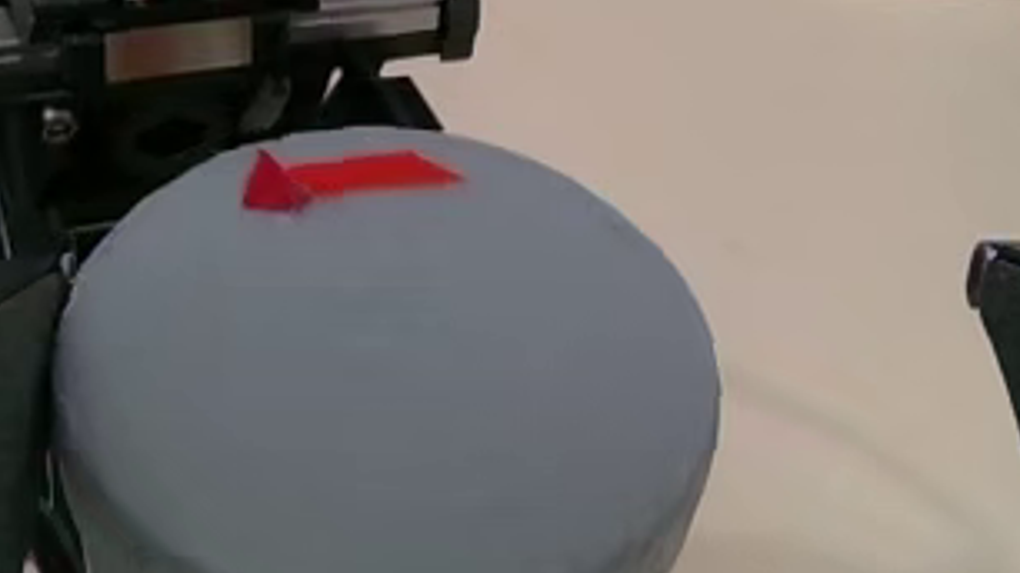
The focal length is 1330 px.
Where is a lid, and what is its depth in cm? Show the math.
Position in the image: (385, 431)
Opposite edges: (61, 411), (715, 411)
Span in pixels = 715 - 61 = 654 px
Real span ~ 4.6 cm
Distance = focal length * real span / span in pixels = 1330 * 4.6 / 654 = 9.4 cm
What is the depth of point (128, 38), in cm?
16.4
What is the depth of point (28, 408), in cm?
9.0
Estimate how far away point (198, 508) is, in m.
0.085
